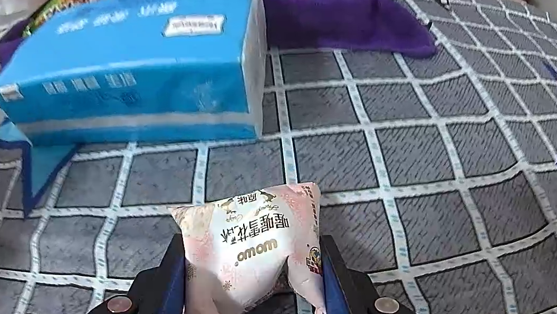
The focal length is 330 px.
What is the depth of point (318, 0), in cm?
18.7
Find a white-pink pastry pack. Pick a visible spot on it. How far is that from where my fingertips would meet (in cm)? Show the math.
Where the fingertips would meet: at (256, 249), depth ~ 12.9 cm
White-pink pastry pack: at (242, 242), depth ~ 10.2 cm
Ahead = object depth - fingertip depth = 10.2 - 12.9 = -2.7 cm
Right of the fingertips ~ -0.5 cm
Down from the fingertips ~ -1.0 cm
Total distance = sqrt(ahead**2 + right**2 + down**2) = sqrt((-2.7)**2 + (-0.5)**2 + (-1.0)**2) = 2.9 cm
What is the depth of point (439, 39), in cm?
20.3
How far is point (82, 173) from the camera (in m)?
0.163
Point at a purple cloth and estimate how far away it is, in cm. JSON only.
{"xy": [353, 16], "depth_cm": 19.0}
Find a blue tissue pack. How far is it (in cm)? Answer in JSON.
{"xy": [157, 63], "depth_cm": 12.7}
